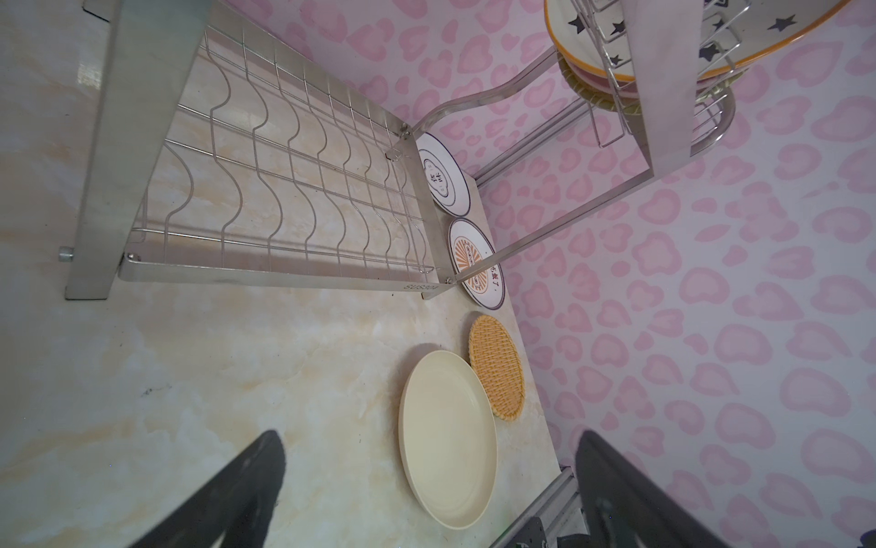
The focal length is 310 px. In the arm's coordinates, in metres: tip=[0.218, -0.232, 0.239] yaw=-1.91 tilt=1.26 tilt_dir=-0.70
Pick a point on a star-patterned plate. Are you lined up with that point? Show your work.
Star-patterned plate: pixel (774, 21)
Spot straight below the gripper: (185, 488)
Error right in the picture ~ 0.143 m
Error up in the picture ~ 0.244 m
Picture right, in the arm's axes = (cos(yaw), sin(yaw)) = (cos(-1.91), sin(-1.91)) = (-0.333, -0.943)
Picture up, in the arm's axes = (-sin(yaw), cos(yaw)) = (0.943, -0.333)
Move = error right * picture right + error up * picture up = 0.143 * (-0.333, -0.943) + 0.244 * (0.943, -0.333) = (0.182, -0.216) m
New position = tip + move = (0.218, -0.232) + (0.182, -0.216) = (0.400, -0.448) m
Distance to move = sqrt(0.182**2 + (-0.216)**2) = 0.282 m
Lined up (within 0.02 m)? 0.282 >= 0.02, so no
